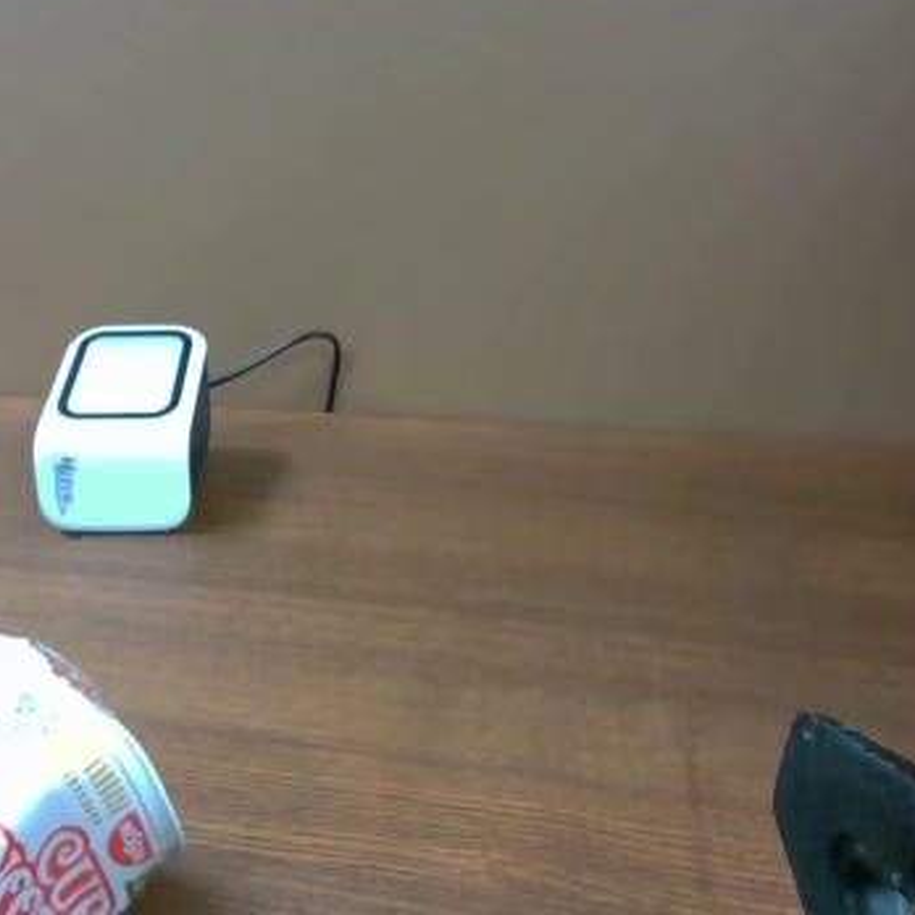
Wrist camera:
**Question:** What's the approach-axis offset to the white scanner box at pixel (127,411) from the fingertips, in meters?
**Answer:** 0.381 metres

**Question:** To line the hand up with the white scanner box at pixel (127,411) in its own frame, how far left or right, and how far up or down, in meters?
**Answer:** 0.141 metres left, 0.118 metres down

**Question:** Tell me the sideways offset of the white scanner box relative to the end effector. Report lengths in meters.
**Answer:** 0.141 metres left

